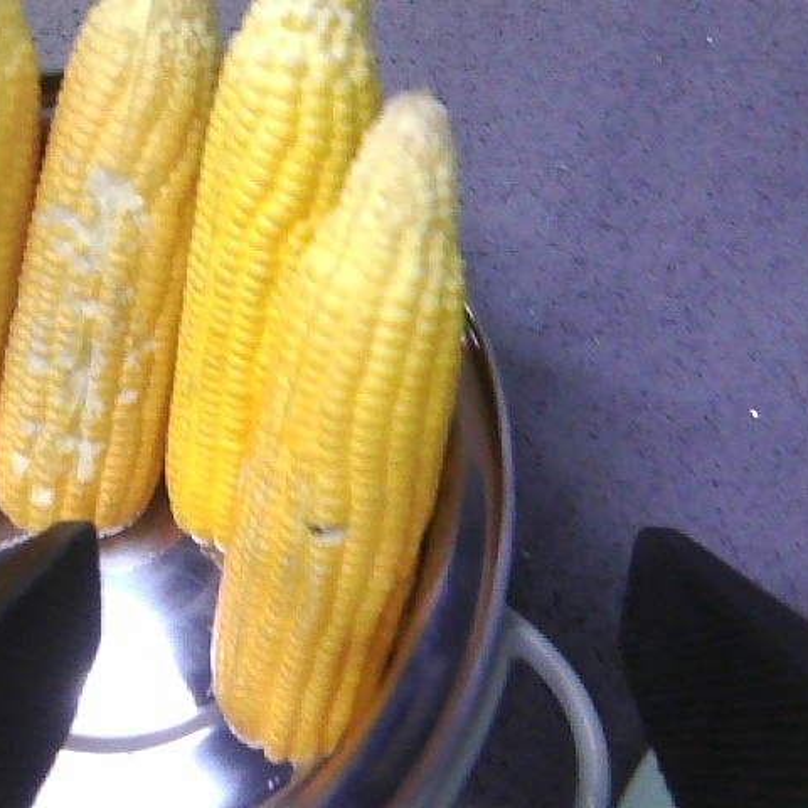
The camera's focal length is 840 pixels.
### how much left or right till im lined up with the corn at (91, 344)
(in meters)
Left by 0.076 meters

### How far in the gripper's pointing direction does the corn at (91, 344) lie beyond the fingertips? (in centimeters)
12.0 centimeters

